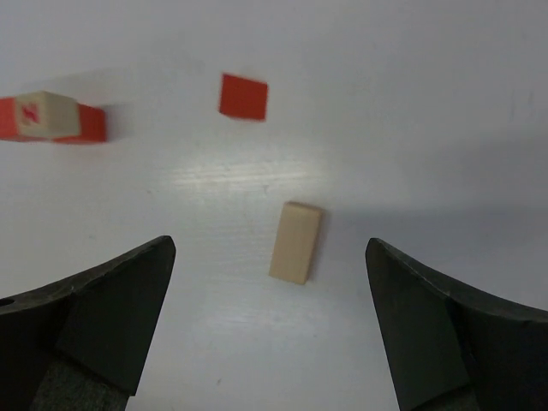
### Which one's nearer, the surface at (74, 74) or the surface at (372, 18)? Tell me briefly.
Should be the surface at (372, 18).

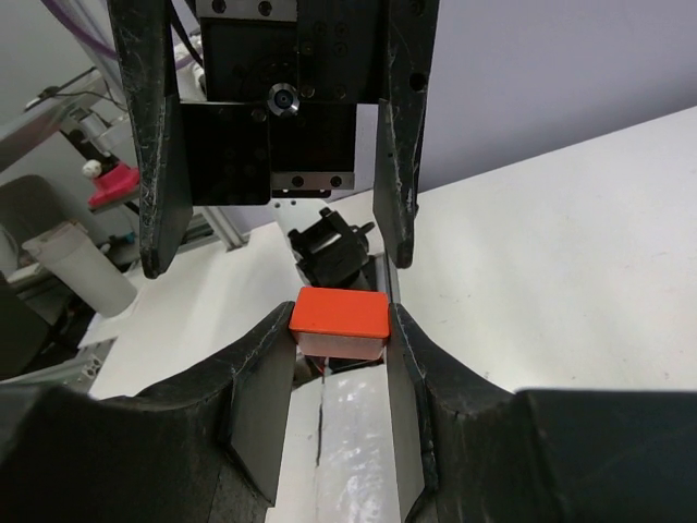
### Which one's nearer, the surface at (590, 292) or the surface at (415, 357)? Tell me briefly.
Should be the surface at (415, 357).

